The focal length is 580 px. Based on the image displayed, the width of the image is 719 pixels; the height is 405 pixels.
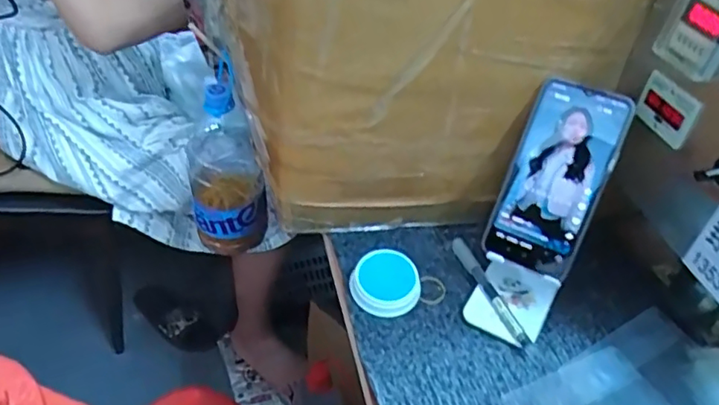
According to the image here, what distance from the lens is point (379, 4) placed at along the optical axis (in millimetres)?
450

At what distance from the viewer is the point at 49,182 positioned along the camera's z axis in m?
0.954

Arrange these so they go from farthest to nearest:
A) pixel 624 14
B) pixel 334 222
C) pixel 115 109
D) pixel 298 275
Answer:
pixel 298 275 > pixel 115 109 > pixel 334 222 > pixel 624 14

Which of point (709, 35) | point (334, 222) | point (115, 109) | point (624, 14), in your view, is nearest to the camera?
point (709, 35)

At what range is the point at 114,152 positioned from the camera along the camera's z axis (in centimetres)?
92.6

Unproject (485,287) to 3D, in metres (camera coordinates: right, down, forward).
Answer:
(0.118, 0.080, 0.544)

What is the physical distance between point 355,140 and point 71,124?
2.008 feet

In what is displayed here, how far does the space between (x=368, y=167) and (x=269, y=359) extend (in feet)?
2.542

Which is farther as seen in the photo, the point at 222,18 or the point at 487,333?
the point at 222,18

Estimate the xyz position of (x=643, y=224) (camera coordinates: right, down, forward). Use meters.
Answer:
(0.324, 0.025, 0.661)

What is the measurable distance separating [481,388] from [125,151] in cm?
70.4

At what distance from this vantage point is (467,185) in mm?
562

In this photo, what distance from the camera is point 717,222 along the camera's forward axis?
42.7 centimetres

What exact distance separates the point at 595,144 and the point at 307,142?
0.246 m

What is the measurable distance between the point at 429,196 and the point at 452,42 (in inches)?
6.35

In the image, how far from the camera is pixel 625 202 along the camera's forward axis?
66.8 centimetres

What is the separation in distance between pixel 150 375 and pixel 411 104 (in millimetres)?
1007

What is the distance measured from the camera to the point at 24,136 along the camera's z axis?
937 millimetres

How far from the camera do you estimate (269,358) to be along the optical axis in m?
1.193

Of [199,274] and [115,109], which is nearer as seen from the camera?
[115,109]

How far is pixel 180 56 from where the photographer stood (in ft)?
3.680

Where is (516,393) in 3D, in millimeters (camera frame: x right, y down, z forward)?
(128, 155, 472)
